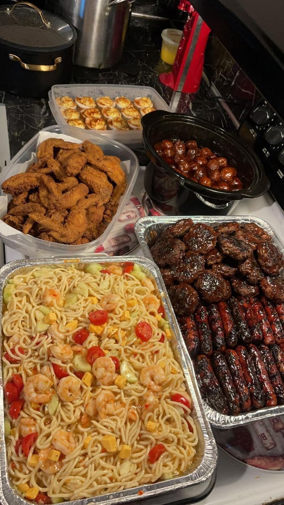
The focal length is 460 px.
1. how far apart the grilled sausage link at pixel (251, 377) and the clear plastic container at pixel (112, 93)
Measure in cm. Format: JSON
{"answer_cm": 85.9}
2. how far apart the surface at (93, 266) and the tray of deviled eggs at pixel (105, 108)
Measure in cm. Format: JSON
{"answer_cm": 54.8}
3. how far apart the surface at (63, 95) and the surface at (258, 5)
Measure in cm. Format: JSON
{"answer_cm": 64.3}
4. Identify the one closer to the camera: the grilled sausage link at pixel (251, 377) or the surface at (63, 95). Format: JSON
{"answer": "grilled sausage link at pixel (251, 377)"}
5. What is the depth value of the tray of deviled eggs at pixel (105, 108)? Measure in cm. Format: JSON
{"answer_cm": 122.4}
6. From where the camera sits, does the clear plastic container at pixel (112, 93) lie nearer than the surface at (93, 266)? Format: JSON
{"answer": false}
